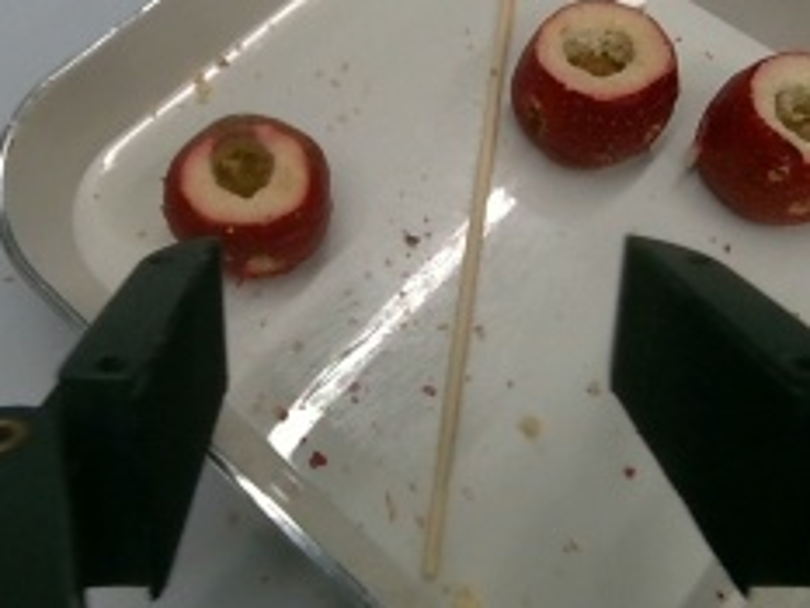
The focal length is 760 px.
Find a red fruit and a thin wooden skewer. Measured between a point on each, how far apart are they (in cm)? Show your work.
Red fruit: pixel (245, 189), depth ≈ 12.9 cm
Thin wooden skewer: pixel (460, 335), depth ≈ 13.4 cm
Difference in the image plane ≈ 4.5 cm
Depth difference = 13.4 - 12.9 = 0.5 cm
Total distance = √(difference in the image plane² + depth difference²) = √(4.5² + 0.5²) = 4.5 cm
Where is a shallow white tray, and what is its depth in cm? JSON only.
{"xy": [321, 29], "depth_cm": 16.4}
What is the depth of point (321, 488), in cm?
12.2
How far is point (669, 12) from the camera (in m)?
0.167
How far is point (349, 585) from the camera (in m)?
0.101
